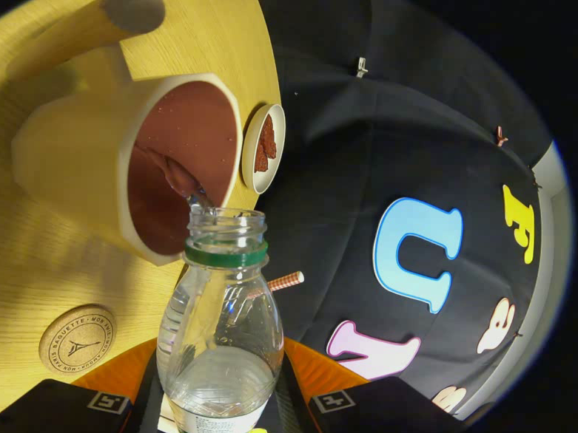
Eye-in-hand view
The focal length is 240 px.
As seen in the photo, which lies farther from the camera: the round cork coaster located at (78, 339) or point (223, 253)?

The round cork coaster located at (78, 339) is the farther one.

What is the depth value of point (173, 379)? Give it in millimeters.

Looks like 73mm.

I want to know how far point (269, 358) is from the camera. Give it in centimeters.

About 8.8cm from the camera.

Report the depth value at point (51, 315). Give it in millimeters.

104mm from the camera.

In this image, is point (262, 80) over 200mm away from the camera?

yes

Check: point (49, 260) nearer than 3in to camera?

no

